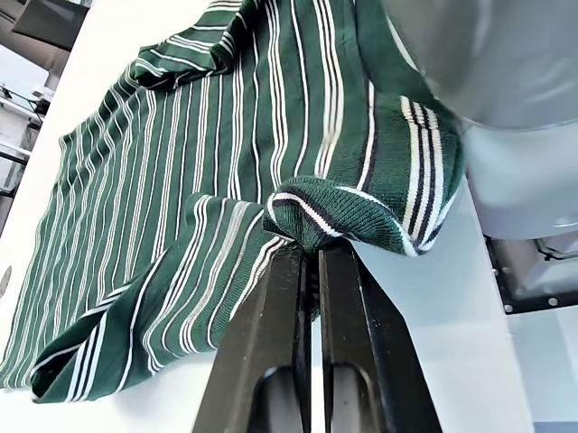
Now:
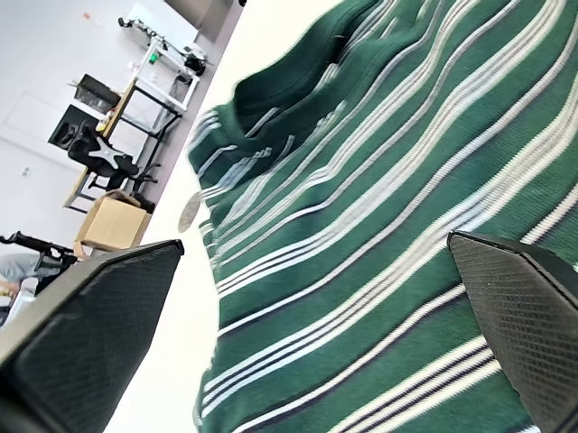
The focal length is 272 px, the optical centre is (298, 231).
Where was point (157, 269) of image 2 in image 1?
on the gripper
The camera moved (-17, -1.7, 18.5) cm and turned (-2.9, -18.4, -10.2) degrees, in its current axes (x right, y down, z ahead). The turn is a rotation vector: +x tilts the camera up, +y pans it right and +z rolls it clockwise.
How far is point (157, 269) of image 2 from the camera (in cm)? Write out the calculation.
Same point in image 1: it moves with the camera, so can't triangulate
Depth ≈ 8.1 cm
